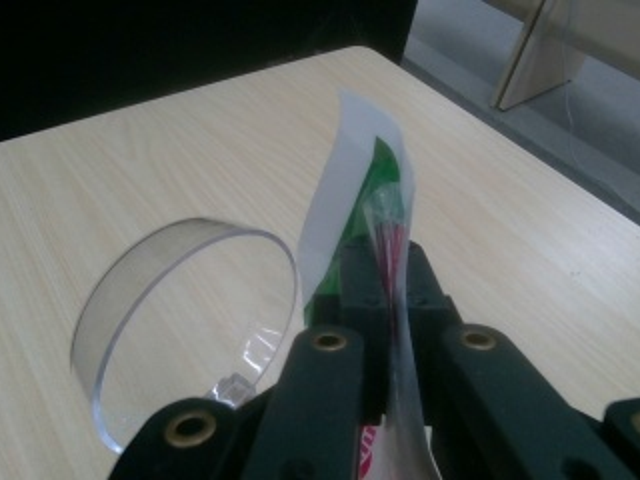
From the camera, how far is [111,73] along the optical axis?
70.7 centimetres

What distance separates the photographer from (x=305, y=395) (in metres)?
0.059

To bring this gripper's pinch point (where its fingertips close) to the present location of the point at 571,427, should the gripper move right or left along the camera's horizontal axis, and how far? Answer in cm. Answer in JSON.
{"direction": "right", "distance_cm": 1.8}

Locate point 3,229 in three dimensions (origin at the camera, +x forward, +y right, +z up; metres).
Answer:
(0.341, -0.244, 0.008)

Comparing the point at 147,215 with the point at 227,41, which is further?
the point at 227,41

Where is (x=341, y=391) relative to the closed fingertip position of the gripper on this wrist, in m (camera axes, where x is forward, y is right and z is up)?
(-0.052, -0.010, -0.014)

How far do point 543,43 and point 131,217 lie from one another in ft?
5.417

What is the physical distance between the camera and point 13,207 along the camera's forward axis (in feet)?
1.164

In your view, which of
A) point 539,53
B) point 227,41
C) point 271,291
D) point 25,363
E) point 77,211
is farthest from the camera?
point 539,53

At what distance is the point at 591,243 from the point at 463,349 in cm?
39.4

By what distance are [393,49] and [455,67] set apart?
71.3cm

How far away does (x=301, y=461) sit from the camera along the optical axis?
4.9 centimetres

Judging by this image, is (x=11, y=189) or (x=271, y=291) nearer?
(x=271, y=291)

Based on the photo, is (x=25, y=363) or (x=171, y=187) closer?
(x=25, y=363)

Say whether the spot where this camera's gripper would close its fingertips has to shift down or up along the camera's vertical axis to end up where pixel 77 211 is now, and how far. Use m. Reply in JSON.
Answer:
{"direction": "up", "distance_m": 0.030}

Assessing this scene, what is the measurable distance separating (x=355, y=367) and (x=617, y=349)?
342 millimetres

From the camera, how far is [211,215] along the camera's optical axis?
1.209ft

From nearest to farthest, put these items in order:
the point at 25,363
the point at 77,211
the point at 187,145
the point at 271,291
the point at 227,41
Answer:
1. the point at 271,291
2. the point at 25,363
3. the point at 77,211
4. the point at 187,145
5. the point at 227,41

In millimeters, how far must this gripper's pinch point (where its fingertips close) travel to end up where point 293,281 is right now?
54

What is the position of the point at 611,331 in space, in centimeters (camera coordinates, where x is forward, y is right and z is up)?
(32.9, 22.7, -7.1)

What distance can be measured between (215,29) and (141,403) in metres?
0.722

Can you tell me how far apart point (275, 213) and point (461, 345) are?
1.039ft

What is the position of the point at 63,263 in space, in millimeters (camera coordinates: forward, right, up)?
(325, -189, -17)

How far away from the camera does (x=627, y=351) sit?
12.56 inches

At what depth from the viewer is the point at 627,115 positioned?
5.816 ft

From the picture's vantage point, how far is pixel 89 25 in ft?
2.109

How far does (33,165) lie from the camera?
387mm
